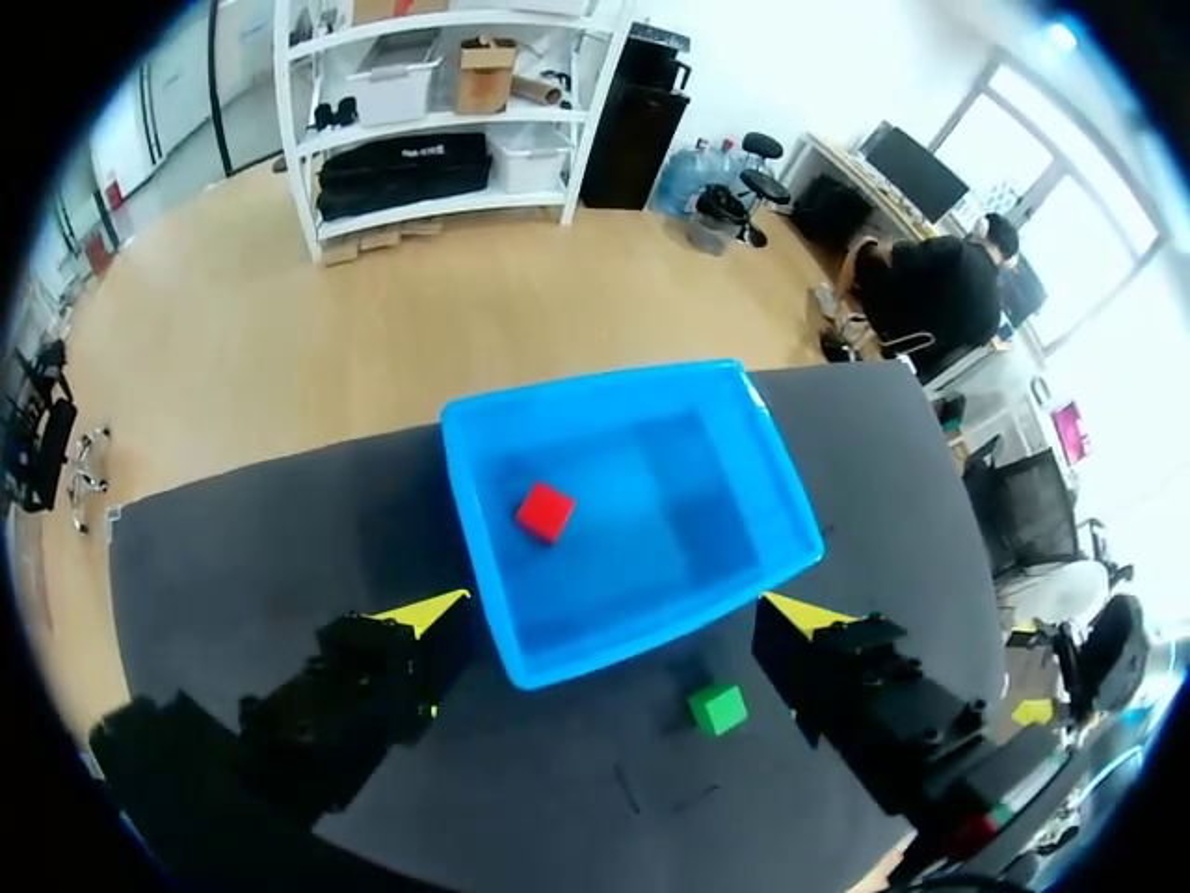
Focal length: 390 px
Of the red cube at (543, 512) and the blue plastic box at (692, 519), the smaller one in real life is the red cube.
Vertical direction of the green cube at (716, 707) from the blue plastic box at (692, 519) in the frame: down
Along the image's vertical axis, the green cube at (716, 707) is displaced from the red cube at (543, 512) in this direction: down.
